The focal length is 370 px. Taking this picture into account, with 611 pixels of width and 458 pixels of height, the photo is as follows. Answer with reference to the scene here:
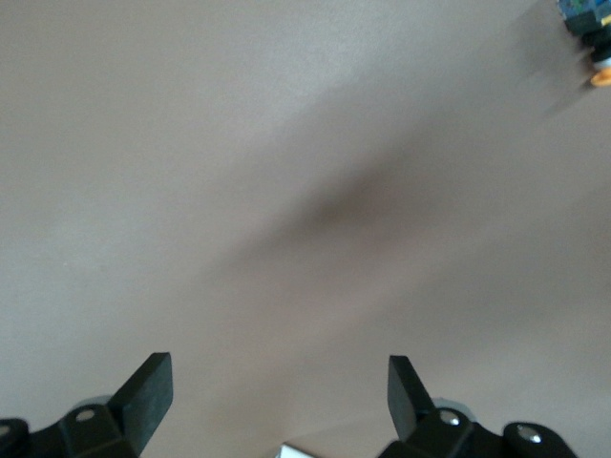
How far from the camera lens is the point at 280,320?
39.2 cm

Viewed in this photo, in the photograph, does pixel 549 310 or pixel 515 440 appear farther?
pixel 549 310

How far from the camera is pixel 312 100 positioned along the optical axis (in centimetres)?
31.1

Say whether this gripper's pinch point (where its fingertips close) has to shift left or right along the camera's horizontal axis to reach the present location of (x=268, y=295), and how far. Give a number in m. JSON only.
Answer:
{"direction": "left", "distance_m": 0.030}

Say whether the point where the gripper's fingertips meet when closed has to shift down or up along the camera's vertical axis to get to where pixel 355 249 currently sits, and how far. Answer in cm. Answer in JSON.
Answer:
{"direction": "up", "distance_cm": 4.1}

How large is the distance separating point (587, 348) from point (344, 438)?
0.932ft

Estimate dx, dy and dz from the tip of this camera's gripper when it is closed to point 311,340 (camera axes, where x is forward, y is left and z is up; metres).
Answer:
(0.234, -0.015, -0.059)

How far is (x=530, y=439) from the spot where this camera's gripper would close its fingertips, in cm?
9.8

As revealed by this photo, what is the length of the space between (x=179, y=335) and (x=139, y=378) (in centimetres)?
30.4

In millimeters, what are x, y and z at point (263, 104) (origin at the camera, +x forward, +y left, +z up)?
(316, 38, 108)

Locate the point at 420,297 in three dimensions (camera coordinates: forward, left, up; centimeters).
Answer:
(36.8, -11.2, -6.7)

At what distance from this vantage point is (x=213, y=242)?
0.367 metres

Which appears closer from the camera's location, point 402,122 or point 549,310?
point 402,122

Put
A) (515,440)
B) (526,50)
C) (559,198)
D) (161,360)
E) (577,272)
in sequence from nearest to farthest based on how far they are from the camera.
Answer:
(515,440) < (161,360) < (526,50) < (559,198) < (577,272)

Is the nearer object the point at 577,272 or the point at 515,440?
the point at 515,440

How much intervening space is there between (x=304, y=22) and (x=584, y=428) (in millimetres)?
510

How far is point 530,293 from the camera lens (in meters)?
0.357

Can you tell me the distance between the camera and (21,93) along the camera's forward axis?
0.330 metres

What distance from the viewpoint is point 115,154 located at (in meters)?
0.343

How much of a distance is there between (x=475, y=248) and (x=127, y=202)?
1.106ft

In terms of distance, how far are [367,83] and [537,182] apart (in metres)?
0.171

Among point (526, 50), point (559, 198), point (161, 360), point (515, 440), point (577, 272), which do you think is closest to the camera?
point (515, 440)

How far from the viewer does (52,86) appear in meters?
0.325

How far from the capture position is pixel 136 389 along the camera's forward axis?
120mm

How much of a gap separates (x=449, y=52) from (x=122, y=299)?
0.396 meters

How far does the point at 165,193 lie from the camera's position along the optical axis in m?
0.352

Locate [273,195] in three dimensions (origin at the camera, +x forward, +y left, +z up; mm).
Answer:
(344, 32, 33)
